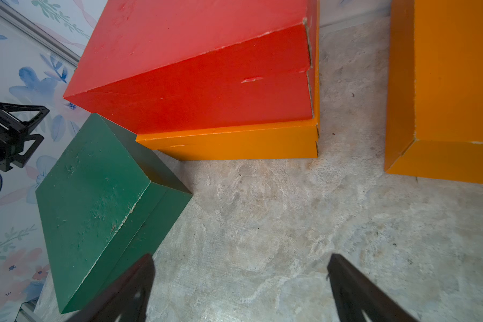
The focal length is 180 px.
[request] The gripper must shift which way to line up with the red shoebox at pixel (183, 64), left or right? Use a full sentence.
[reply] Measured against the claw, the red shoebox at pixel (183, 64) lies left.
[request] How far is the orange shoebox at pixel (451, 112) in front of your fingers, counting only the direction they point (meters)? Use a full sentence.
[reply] The orange shoebox at pixel (451, 112) lies ahead of the gripper tips, along the gripper axis, by 0.109 m.
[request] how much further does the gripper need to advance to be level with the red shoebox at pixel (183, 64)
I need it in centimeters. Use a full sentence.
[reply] Depth-wise, along the approach, the red shoebox at pixel (183, 64) lies in front of the fingers by 12.5 cm.
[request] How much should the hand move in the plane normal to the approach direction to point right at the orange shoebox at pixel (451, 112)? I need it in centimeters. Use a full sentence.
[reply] The in-plane displacement from the gripper axis to the orange shoebox at pixel (451, 112) amounts to 19.1 cm right and 5.1 cm up.
